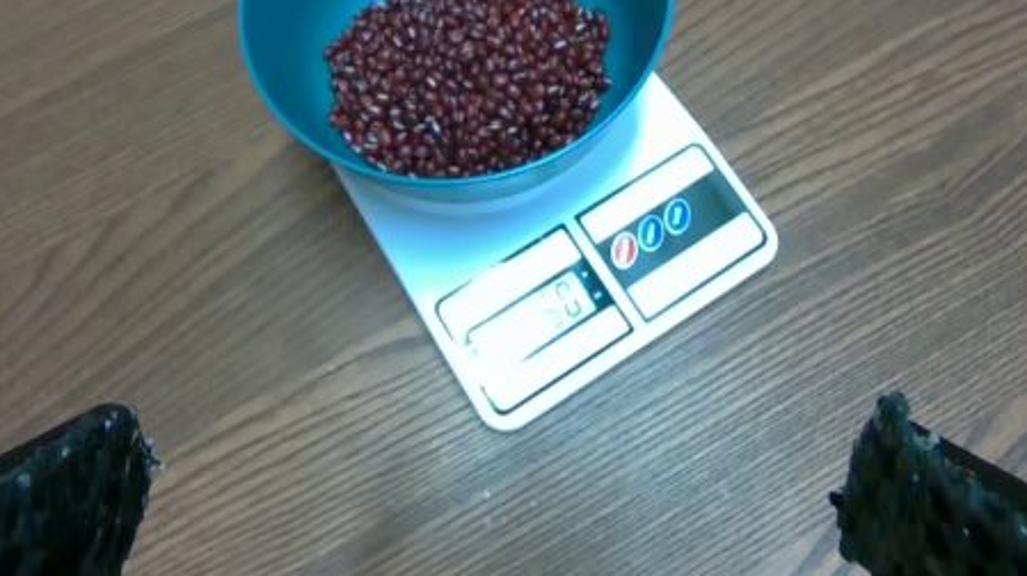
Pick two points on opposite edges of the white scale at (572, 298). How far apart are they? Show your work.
Actual span: about 15.2 cm
Edge pixels: (418, 306), (708, 136)
Span in the image = sqrt((708 - 418)^2 + (306 - 136)^2) = 336 px
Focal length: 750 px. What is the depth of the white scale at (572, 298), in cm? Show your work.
Distance from the camera = focal length * actual span / span in the image = 750 * 15.2 / 336 = 33.9 cm
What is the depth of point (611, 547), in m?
0.299
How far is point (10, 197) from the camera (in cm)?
37.8
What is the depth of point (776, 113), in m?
0.368
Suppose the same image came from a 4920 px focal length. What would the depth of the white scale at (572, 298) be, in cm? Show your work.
Distance from the camera = focal length * actual span / span in the image = 4920 * 15.2 / 336 = 222.6 cm
